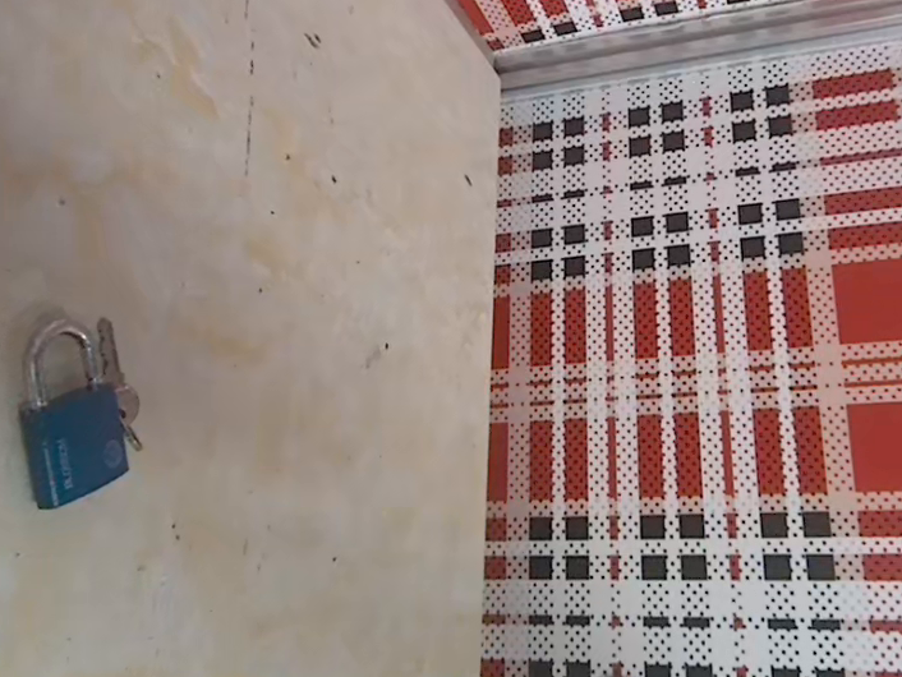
If this photo were printed as a transparency, would the blue padlock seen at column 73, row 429 appear on the right or left when viewed face-down?
=> Right.
Assuming grippers parked at each side edge of the image and the closer one picks things up, will the right gripper pick up the blue padlock?
=> No.
